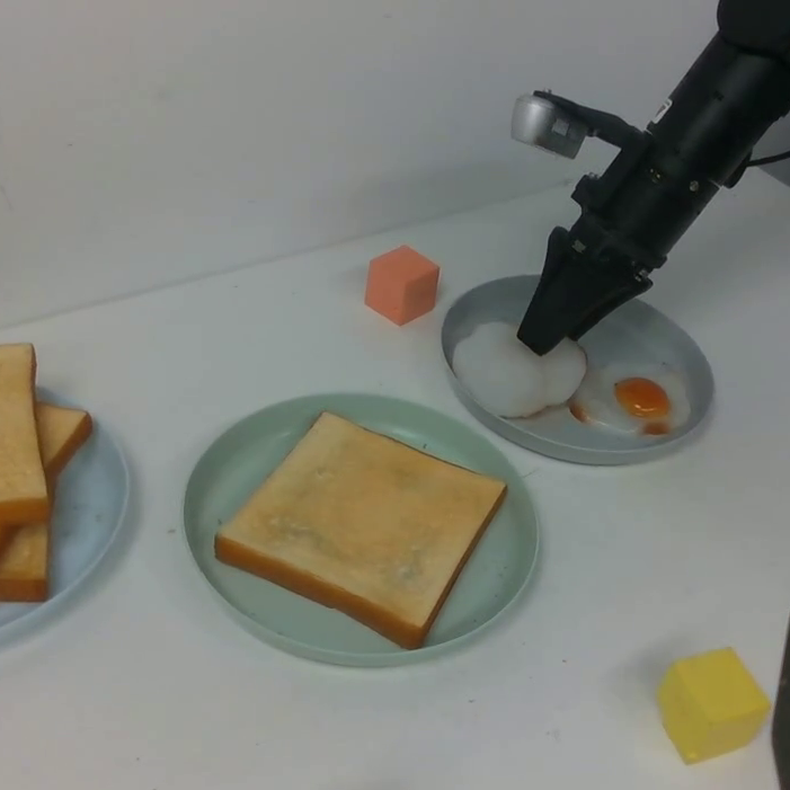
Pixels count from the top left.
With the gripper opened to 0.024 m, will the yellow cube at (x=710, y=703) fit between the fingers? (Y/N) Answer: N.
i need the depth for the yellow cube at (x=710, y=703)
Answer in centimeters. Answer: 47.3
